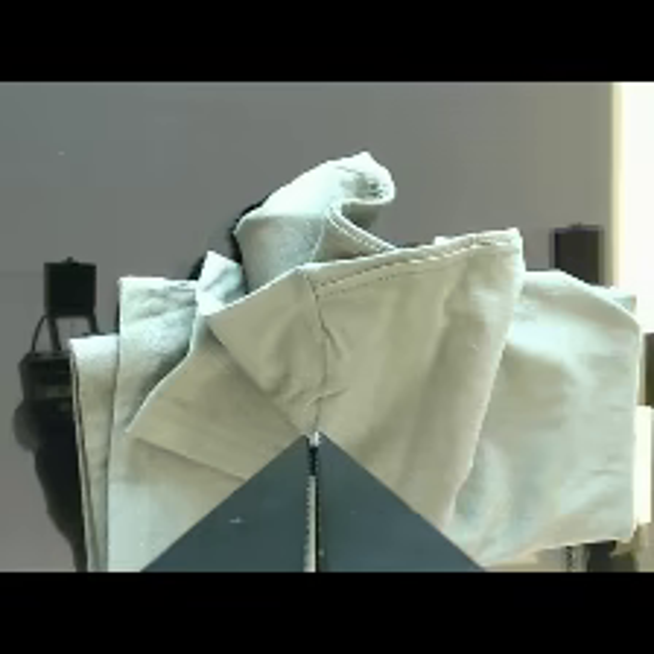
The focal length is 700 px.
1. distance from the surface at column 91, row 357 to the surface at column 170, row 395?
0.041 metres
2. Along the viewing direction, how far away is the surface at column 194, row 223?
0.352 metres
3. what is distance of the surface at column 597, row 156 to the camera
0.421 metres
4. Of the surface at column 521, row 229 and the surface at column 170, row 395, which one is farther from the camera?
the surface at column 521, row 229
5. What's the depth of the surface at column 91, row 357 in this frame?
0.328 metres
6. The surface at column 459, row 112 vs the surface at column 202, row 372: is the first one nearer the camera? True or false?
false
